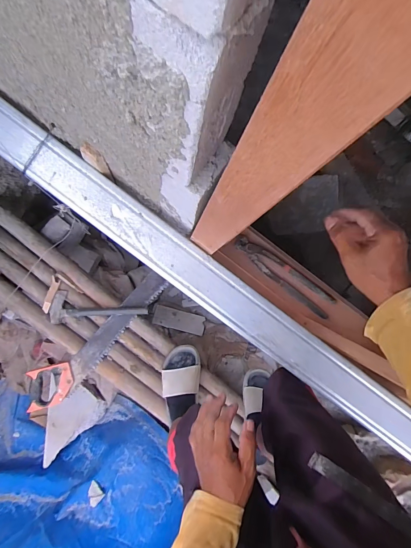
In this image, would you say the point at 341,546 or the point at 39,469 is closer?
the point at 341,546

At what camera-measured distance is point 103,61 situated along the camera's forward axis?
0.724 ft

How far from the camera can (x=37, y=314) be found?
3.046 feet

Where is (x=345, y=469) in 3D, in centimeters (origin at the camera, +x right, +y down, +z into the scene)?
(21.9, 30.6, 50.4)

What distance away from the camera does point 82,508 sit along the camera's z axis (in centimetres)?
105.0

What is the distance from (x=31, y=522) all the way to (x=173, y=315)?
824 mm

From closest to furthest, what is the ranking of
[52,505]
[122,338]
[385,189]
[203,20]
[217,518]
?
[203,20] → [217,518] → [122,338] → [52,505] → [385,189]

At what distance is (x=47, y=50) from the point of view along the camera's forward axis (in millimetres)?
268

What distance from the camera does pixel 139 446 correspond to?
112.4 centimetres

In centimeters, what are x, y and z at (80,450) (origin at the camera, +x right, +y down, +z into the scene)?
(-45.4, 63.8, 116.5)

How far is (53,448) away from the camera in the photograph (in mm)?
1131

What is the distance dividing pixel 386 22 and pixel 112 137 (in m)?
0.32

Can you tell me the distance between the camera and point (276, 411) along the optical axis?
0.61 metres

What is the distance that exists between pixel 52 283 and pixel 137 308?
0.24m

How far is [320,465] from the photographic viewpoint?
1.645 ft

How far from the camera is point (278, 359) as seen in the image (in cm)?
52.1

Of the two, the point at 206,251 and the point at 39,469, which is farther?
the point at 39,469

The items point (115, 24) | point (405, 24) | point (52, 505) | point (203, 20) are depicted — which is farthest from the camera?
point (52, 505)

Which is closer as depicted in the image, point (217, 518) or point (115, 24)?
point (115, 24)

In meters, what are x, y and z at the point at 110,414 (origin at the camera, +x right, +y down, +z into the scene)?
(-0.359, 0.529, 1.215)

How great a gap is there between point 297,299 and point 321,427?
22.6 centimetres

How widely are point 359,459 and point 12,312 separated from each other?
37.66 inches

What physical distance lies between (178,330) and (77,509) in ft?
2.16
